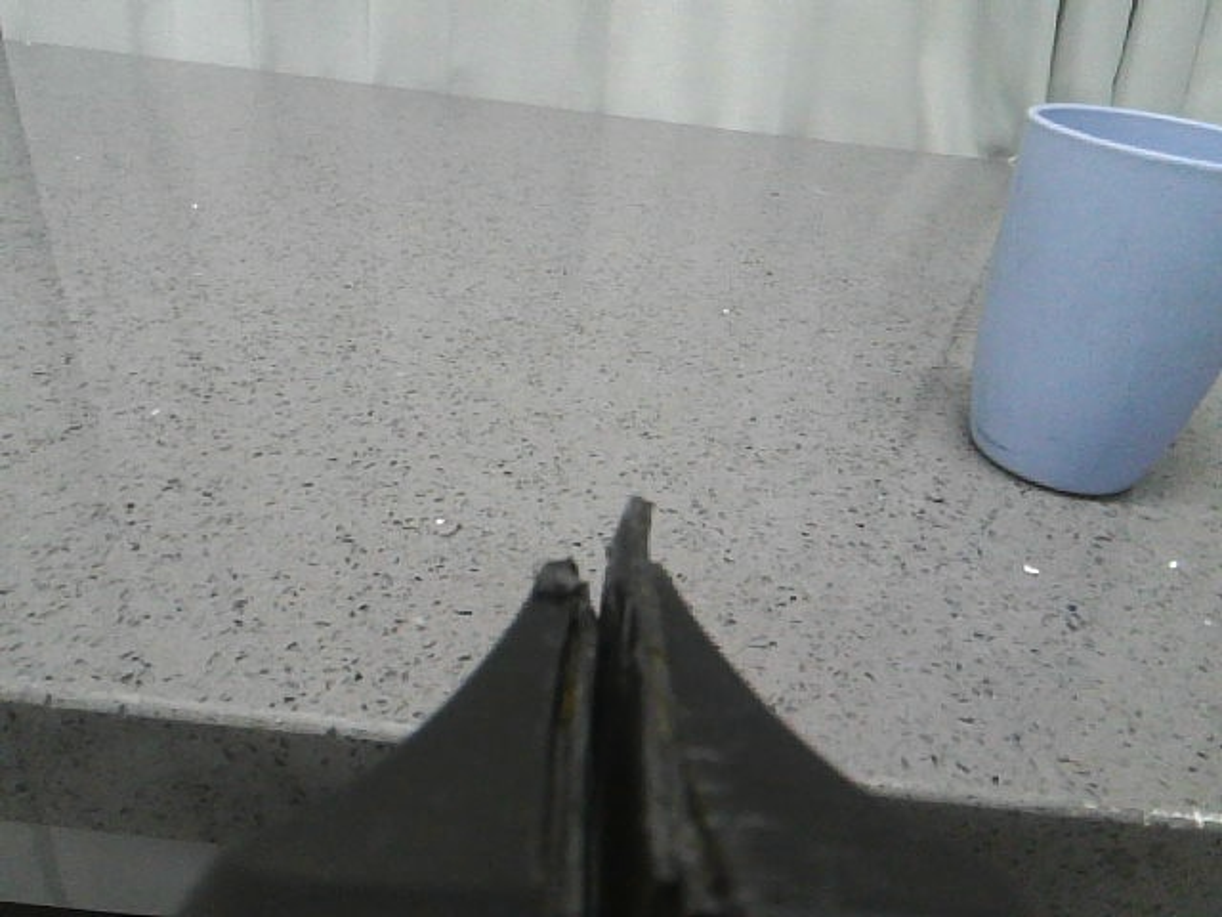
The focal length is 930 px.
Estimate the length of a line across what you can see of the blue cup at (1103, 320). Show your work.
True span ≈ 12.2 cm
Edge pixels: (1078, 493), (1135, 111)
Span in the image = sqrt((1135 - 1078)^2 + (493 - 111)^2) = 386 px
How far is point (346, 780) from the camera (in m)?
0.19
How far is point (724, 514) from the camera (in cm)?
26.3
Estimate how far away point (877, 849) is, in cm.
6.3
